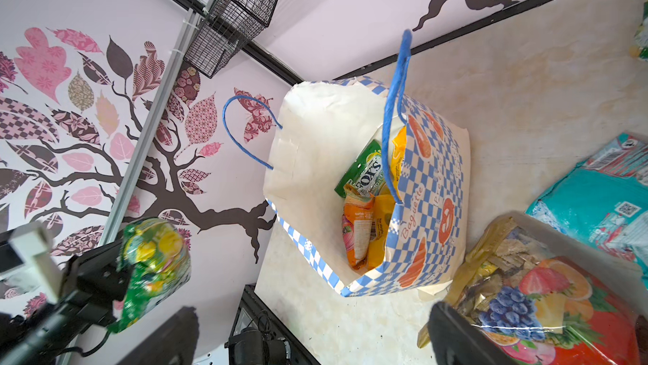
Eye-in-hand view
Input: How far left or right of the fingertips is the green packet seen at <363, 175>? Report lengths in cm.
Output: Right: 10.5 centimeters
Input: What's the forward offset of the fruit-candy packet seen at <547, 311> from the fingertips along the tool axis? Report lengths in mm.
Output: Roughly 98 millimeters
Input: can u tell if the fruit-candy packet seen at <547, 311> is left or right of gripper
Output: Right
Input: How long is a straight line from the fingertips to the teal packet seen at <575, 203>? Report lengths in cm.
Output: Roughly 35.6 centimeters
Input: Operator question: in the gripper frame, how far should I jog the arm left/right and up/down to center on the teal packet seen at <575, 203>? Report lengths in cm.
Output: Right: 30.3 centimeters, then down: 5.7 centimeters
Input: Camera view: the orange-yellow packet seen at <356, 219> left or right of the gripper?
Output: Right
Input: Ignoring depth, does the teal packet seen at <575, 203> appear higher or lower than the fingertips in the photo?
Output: Higher
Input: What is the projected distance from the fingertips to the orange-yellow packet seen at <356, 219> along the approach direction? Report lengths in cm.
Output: Roughly 29.1 centimeters
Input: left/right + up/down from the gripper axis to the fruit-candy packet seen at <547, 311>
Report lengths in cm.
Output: Right: 23.0 centimeters, then down: 12.5 centimeters
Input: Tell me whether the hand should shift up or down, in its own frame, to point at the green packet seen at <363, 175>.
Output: Down
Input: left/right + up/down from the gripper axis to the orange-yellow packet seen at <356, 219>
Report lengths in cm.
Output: Right: 7.3 centimeters, then down: 15.7 centimeters
